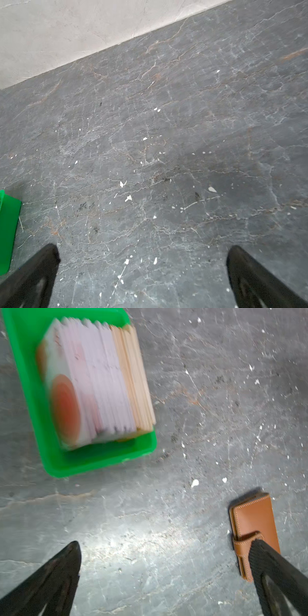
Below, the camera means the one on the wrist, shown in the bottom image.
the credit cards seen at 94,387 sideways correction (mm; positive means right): -57
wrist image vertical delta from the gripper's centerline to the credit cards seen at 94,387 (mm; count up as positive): 70
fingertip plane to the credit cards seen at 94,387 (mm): 88
